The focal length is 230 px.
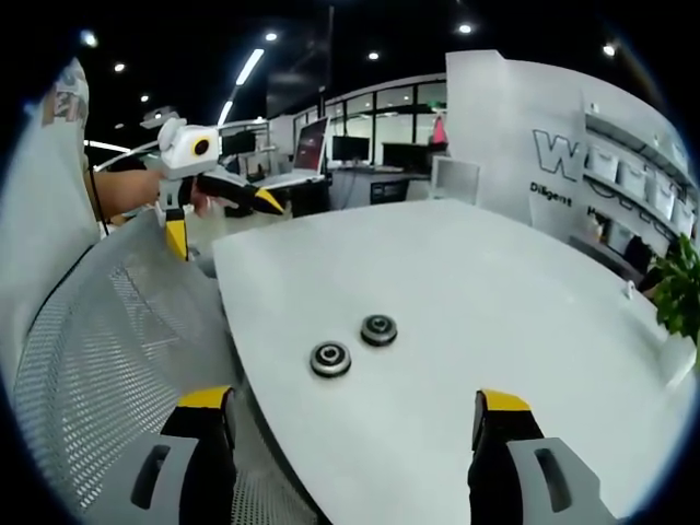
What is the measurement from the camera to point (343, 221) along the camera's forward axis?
67.4 centimetres

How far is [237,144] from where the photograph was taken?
2744 millimetres

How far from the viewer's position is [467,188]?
161.9 cm

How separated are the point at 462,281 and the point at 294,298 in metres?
0.300

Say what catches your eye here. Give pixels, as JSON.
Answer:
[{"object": "grey mesh chair", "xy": [121, 329]}]

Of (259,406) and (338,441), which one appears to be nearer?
(338,441)

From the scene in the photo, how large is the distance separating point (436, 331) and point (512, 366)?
0.117 m

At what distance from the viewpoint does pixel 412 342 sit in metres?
0.272

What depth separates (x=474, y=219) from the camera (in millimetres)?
804

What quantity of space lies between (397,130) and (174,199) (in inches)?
147.33

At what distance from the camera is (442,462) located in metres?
0.142

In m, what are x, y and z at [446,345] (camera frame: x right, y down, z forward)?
(0.119, 0.086, 0.268)

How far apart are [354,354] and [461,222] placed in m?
0.682

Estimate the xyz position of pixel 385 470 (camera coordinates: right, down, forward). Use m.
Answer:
(0.027, 0.161, 0.141)

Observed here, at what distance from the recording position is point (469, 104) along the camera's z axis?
64.21 inches

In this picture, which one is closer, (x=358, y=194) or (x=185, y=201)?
(x=185, y=201)

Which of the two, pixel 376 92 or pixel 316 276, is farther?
pixel 376 92

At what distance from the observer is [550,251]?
595mm
